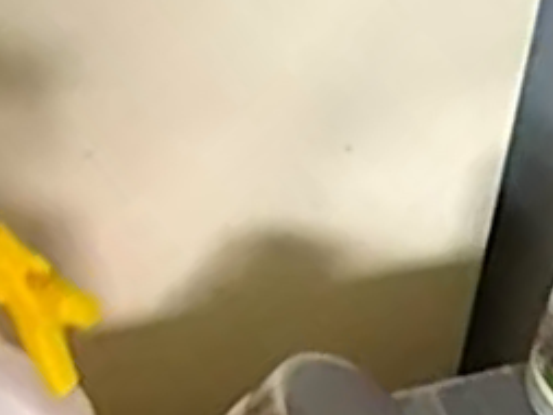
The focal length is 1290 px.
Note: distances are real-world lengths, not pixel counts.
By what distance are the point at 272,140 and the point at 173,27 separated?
0.361ft

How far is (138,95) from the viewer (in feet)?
2.429

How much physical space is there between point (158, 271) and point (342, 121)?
0.160 metres

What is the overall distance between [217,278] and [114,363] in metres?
0.098

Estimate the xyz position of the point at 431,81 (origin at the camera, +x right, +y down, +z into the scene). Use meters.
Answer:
(0.095, -0.077, 0.788)

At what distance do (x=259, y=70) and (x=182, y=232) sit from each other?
0.130 m

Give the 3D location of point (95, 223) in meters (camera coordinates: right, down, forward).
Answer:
(-0.113, 0.010, 0.805)

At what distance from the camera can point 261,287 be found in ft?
2.940

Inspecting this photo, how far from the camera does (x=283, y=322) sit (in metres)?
0.928

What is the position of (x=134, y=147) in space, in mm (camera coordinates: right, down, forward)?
(-84, -36, 768)

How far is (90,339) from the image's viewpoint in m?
0.882

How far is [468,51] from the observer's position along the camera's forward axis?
0.779m

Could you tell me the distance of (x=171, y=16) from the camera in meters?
0.714

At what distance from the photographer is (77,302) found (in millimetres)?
508

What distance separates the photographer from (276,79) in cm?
76.3

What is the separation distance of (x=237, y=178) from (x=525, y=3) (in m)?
0.206

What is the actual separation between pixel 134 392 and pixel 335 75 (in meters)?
0.296

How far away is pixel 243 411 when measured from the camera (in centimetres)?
71.7
